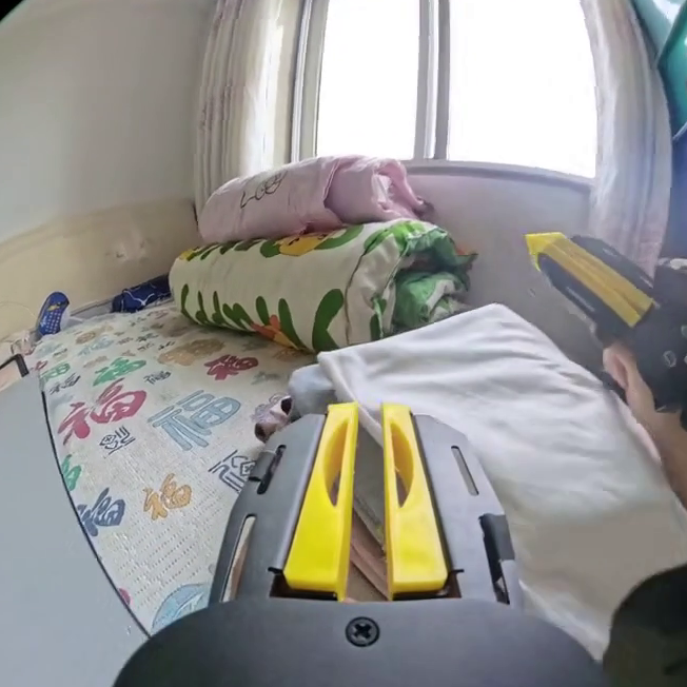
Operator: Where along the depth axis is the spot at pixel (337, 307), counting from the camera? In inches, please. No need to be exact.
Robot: 31 inches.
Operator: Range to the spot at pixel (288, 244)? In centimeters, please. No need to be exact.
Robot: About 91 centimeters from the camera.
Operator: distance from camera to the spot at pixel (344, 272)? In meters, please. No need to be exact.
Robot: I'd say 0.77 meters.
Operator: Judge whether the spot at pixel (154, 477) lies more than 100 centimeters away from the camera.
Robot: No
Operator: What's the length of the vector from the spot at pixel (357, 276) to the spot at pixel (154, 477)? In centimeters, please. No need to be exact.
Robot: 65 centimeters
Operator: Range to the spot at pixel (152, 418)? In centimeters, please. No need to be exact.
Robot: Approximately 64 centimeters.
